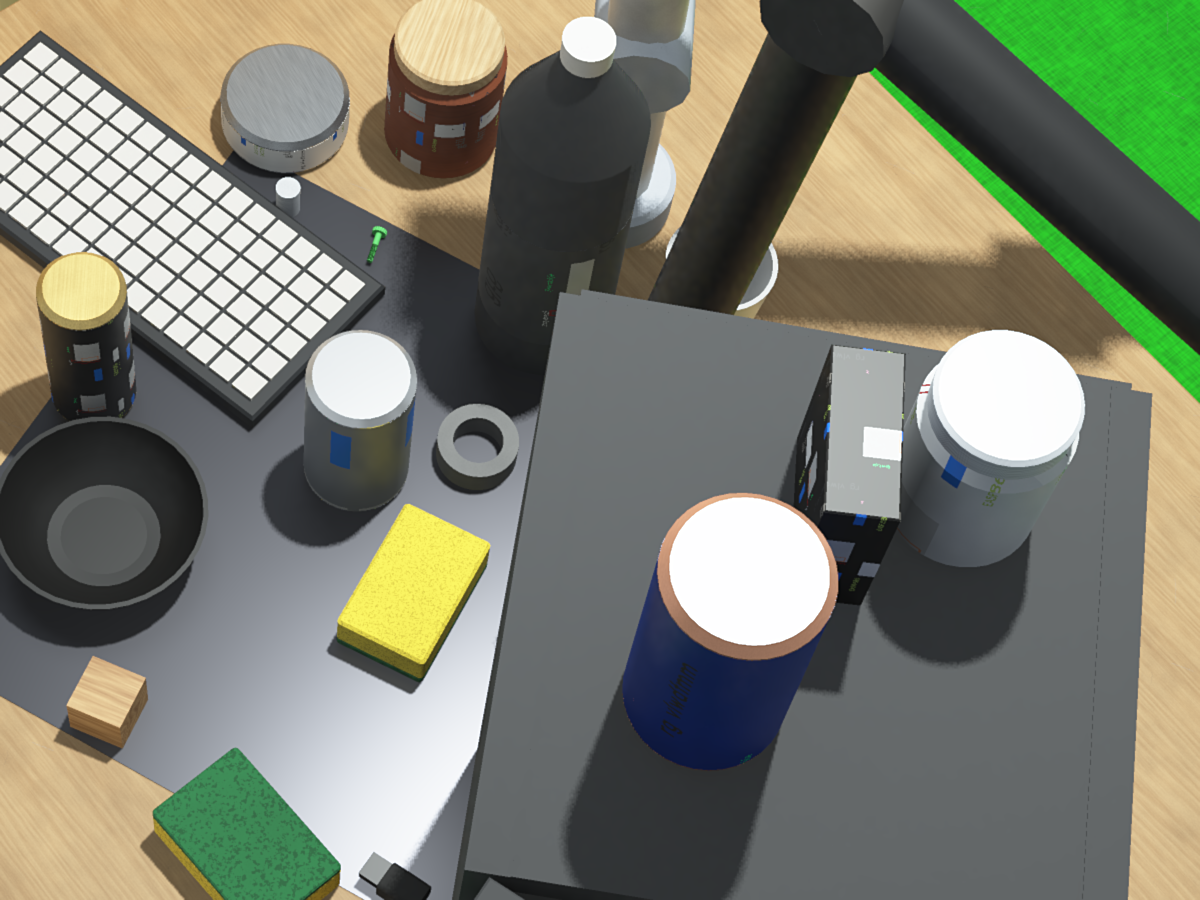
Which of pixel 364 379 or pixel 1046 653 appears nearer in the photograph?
pixel 1046 653

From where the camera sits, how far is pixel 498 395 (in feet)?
5.825

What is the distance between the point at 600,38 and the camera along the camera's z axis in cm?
153.0

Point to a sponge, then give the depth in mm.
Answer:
(244, 837), 1591 mm

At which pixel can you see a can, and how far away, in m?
[87, 336], 1.627 m

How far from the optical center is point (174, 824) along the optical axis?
5.218ft

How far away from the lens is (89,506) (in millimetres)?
1706

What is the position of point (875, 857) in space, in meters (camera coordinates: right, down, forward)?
(0.108, 0.159, 1.078)

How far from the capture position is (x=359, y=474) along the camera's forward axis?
1.677m

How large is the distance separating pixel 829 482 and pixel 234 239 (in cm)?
81.3

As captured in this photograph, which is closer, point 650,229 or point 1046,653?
point 1046,653

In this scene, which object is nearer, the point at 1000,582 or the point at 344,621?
the point at 1000,582

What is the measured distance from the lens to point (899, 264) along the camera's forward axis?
6.079ft

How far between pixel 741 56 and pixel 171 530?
53.2 cm

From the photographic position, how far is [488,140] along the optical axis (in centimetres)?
182.5

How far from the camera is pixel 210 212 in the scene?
179.5cm

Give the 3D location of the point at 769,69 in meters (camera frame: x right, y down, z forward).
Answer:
(0.075, -0.168, 1.215)

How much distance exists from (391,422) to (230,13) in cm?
40.5

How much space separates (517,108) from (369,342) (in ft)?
0.565
